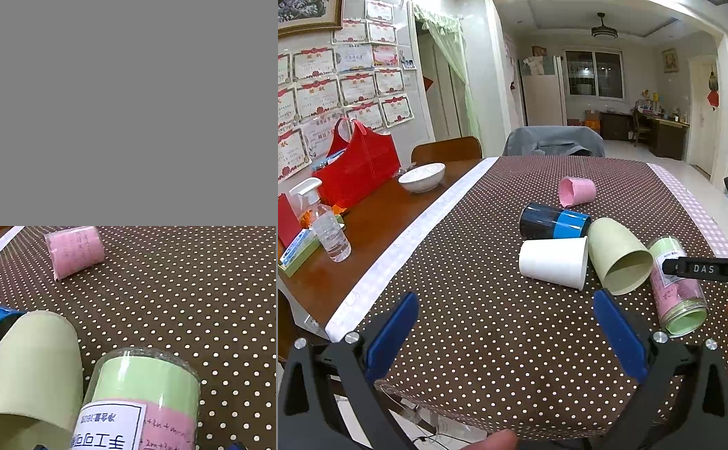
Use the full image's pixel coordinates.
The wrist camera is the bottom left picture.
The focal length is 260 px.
Find which of the brown polka-dot tablecloth @ [221, 285] and the pink cup @ [74, 250] lies farther from the camera. Tell me briefly.
Looks like the pink cup.
Find the distance between the pink cup @ [74, 250] and the pale green plastic cup @ [28, 391]. I need it in millimetres. Tell me briefly.
Just about 222 mm.
Need depth of the pale green plastic cup @ [28, 391] from the camera. I need it in millimetres. Tell me briefly.
Somewhere near 137 mm.
